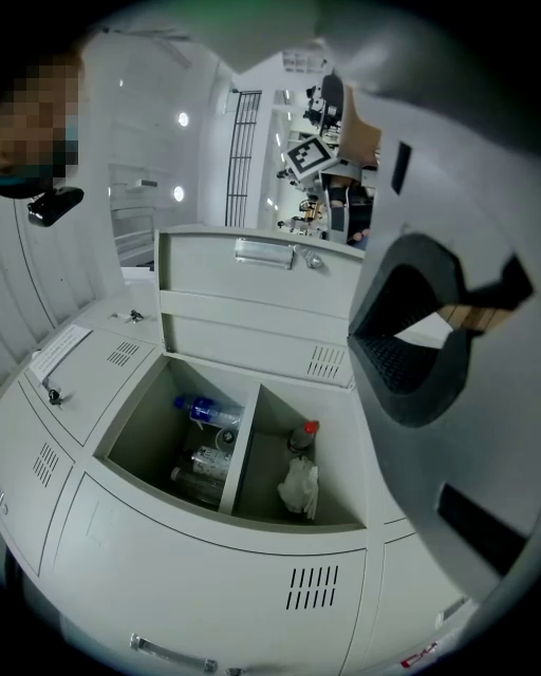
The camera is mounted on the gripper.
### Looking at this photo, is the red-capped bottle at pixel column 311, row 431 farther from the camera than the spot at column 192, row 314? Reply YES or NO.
YES.

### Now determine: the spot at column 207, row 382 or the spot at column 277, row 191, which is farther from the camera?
The spot at column 277, row 191.

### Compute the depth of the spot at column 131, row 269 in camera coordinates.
208.0 cm.

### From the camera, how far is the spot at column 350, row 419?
28.2 cm.

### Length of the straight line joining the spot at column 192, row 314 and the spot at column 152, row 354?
14.6 cm.

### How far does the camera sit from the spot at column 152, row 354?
31.1 cm.

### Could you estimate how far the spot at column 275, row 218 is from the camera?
517.9 cm.

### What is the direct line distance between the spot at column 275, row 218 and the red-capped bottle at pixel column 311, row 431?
673.1 cm.

